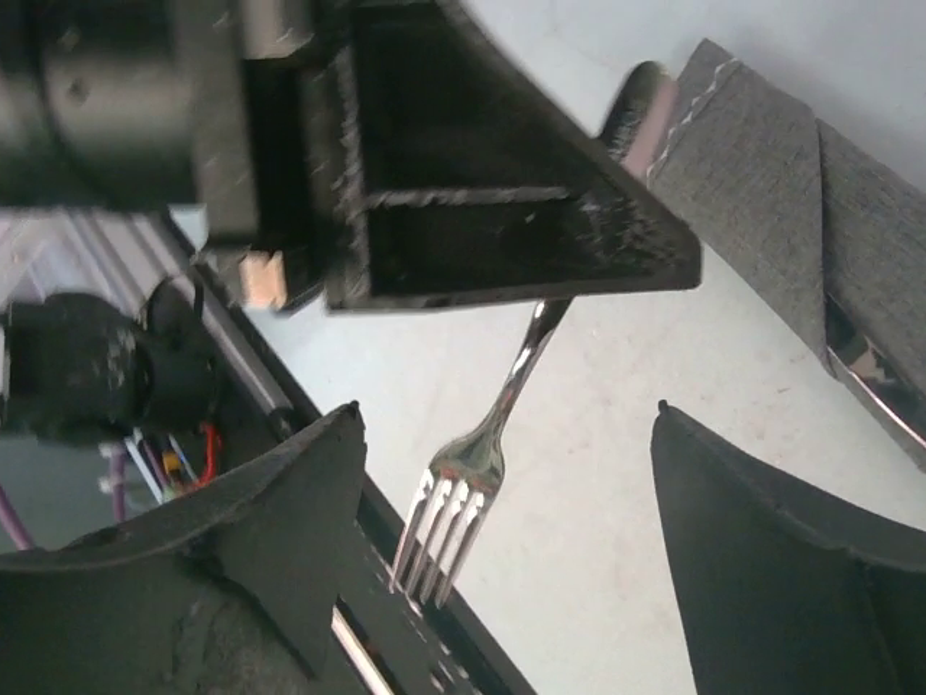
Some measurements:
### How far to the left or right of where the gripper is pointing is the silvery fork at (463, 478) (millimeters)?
left by 13 mm

